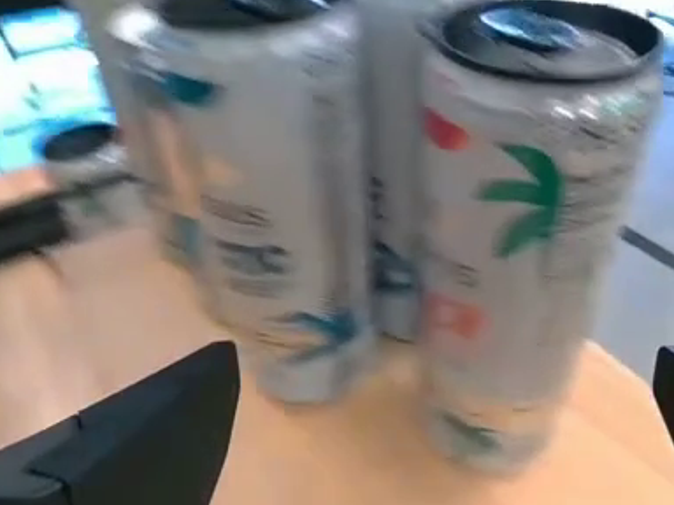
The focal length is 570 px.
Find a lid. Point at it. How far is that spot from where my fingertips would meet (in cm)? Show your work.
Where the fingertips would meet: pixel (463, 364), depth ≈ 10.9 cm
Lid: pixel (523, 39), depth ≈ 13.5 cm
Forward = object depth - fingertip depth = 13.5 - 10.9 = 2.6 cm
Right of the fingertips ≈ 1.7 cm
Down from the fingertips ≈ -7.3 cm
Total distance = sqrt(forward^2 + right^2 + down^2) = sqrt(2.6^2 + 1.7^2 + (-7.3)^2) = 7.9 cm
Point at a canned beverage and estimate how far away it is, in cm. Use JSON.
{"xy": [543, 74], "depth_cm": 12.7}
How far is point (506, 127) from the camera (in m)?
0.135
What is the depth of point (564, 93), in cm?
12.9
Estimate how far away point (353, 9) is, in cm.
15.9
